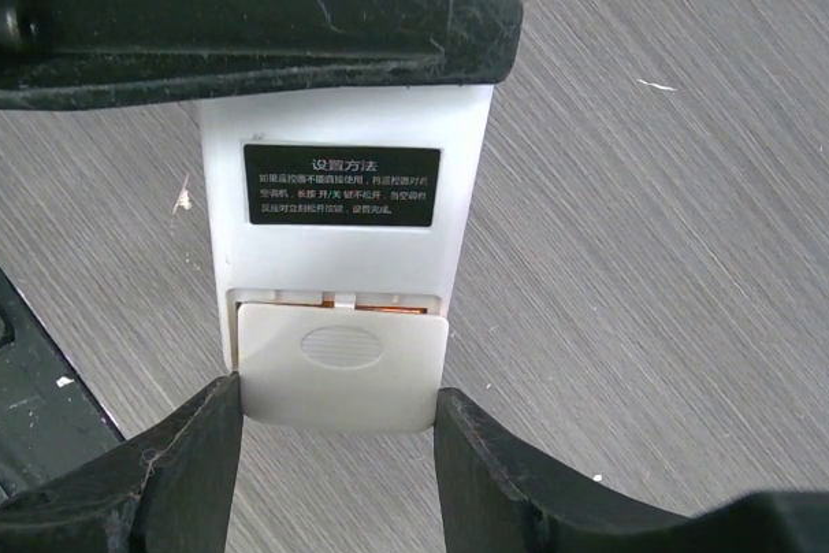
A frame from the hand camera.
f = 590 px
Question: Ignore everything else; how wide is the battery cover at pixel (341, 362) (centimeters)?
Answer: About 4.8 centimeters

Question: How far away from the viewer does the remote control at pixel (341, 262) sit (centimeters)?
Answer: About 12.3 centimeters

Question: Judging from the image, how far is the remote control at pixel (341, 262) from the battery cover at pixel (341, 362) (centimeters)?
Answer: About 2.6 centimeters

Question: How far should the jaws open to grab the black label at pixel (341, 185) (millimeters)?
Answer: About 15 millimeters

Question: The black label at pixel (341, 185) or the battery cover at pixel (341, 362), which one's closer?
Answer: The black label

